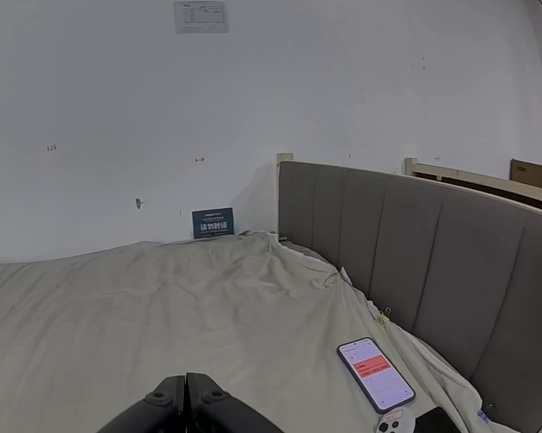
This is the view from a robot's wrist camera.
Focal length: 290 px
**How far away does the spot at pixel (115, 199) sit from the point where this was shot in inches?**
Somewhere near 42 inches.

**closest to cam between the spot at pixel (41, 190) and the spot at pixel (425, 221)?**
Closer: the spot at pixel (425, 221)

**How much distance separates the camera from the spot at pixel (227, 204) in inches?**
It's 49 inches away.

